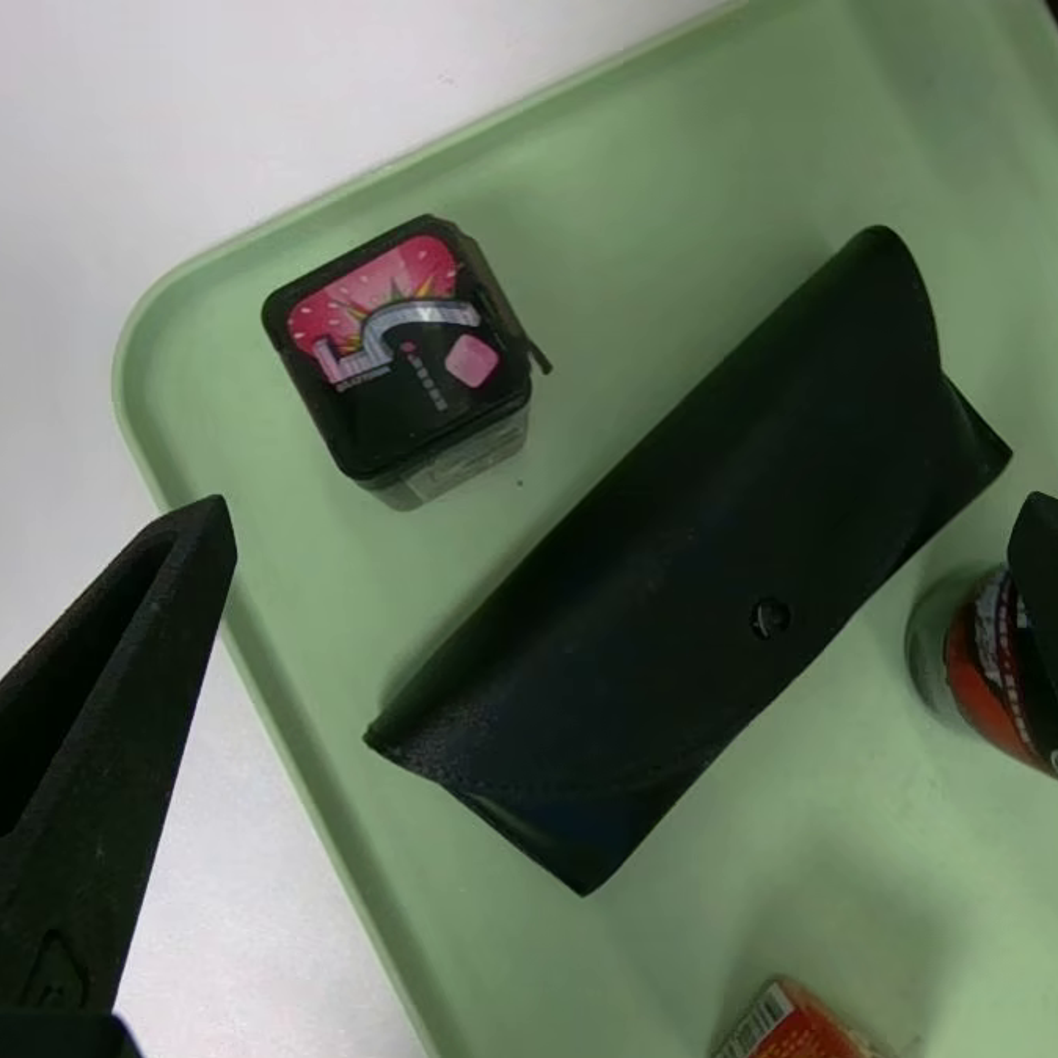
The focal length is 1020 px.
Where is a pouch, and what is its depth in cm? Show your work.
Location: (696, 583)
Edges: (611, 469), (811, 663)
Apparent span = √((811 − 611)² + (663 − 469)²) = 279 px
Real span ≈ 6.7 cm
Depth = focal length × real span / apparent span = 1020 × 6.7 / 279 = 24.5 cm
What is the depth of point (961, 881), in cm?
27.4
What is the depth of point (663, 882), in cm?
27.3
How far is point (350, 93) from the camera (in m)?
0.279
